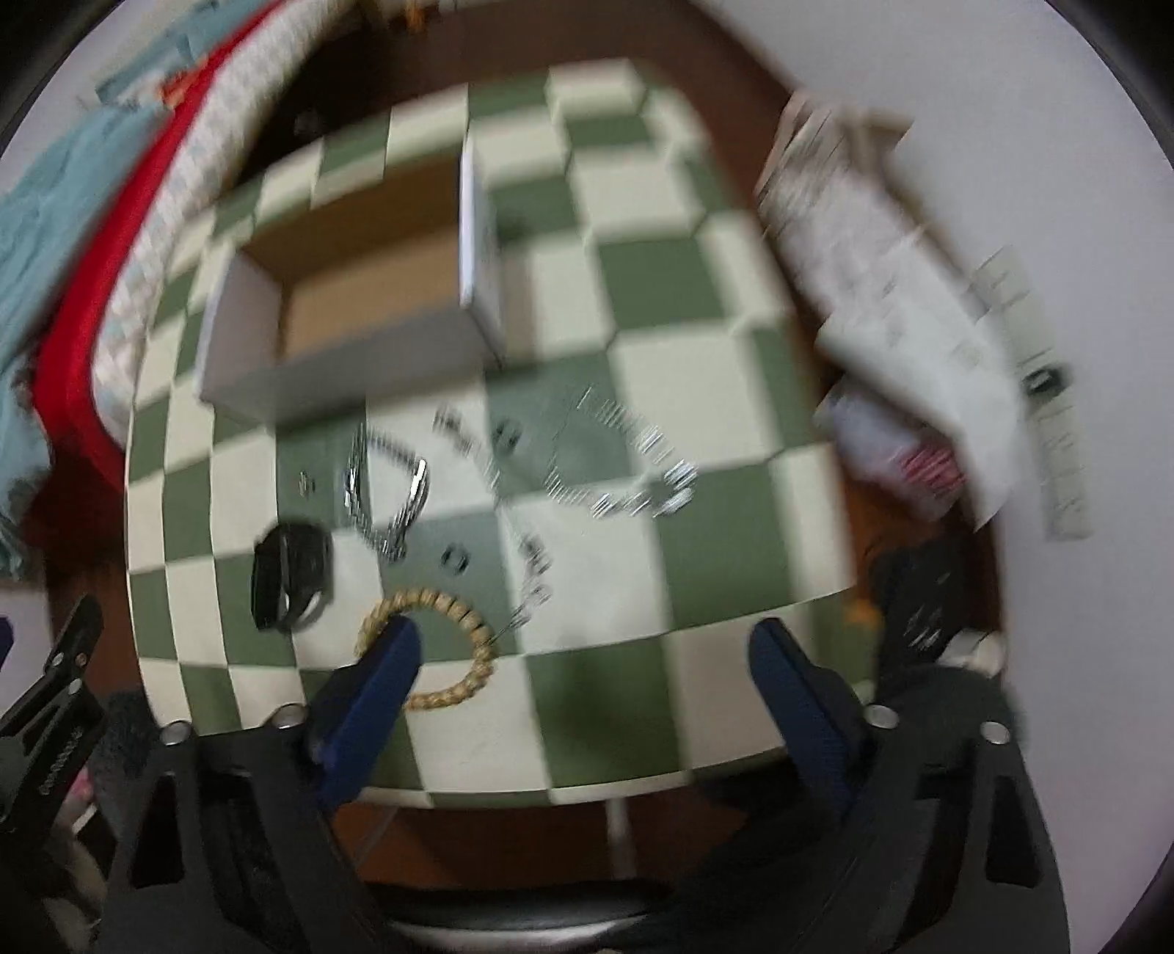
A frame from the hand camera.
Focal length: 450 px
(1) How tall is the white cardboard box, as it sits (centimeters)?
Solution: 7.2
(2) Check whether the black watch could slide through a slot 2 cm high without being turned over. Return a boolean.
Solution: False
